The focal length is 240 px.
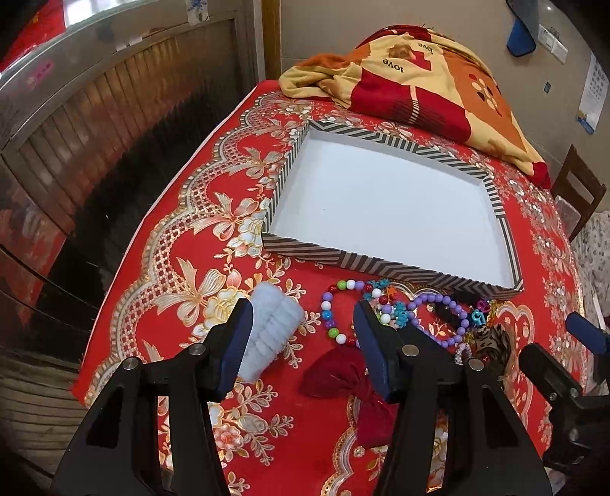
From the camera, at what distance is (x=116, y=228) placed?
319mm

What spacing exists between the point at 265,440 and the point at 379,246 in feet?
0.774

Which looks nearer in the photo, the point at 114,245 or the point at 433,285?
the point at 433,285

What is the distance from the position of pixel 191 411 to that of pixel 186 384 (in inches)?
0.45

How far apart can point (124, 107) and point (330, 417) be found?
1.660ft

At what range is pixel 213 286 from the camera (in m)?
0.232

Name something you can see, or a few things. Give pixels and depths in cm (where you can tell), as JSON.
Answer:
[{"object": "wooden chair", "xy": [575, 190]}, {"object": "purple bead bracelet", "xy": [450, 305]}, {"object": "pale fluffy scrunchie", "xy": [270, 331], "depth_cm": 18.0}, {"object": "red bow", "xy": [343, 378], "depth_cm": 17.9}, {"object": "multicolour bead bracelet", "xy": [329, 312]}, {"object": "shallow striped box", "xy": [343, 263], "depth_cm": 23.1}]

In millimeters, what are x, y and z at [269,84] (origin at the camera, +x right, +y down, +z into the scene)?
(-82, -416, 481)

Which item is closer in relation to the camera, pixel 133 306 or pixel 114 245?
pixel 133 306

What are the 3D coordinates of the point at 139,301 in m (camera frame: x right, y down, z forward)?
(-0.186, 0.058, 0.219)

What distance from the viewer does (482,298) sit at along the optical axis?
0.716ft

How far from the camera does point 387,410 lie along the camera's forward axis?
0.513 feet

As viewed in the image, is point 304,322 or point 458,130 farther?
point 458,130

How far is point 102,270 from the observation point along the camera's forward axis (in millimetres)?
294

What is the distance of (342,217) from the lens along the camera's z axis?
277 mm

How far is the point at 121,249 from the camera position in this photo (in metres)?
0.335

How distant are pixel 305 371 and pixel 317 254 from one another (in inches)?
4.39

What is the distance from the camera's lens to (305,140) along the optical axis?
0.333 meters
